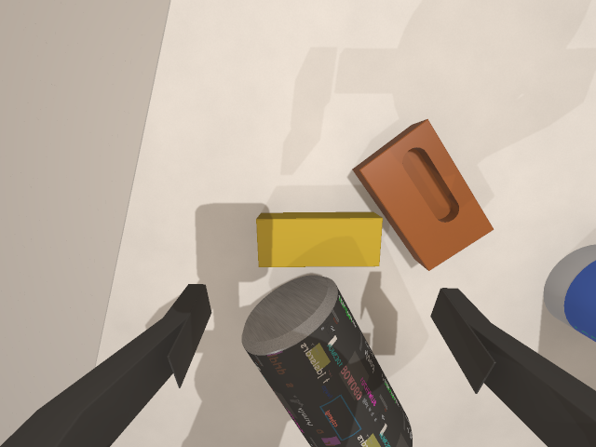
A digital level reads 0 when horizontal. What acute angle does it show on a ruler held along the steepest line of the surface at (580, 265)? ~89°
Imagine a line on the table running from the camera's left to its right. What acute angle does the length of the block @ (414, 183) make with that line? ~53°
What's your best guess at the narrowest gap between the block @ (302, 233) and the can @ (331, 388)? ~7 mm
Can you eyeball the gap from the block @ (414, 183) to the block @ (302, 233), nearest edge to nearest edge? ~5 mm
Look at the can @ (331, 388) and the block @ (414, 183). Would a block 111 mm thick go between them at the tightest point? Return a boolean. false
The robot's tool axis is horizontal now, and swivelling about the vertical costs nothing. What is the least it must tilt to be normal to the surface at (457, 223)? ~89°
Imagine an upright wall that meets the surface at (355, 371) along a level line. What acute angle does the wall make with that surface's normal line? ~43°
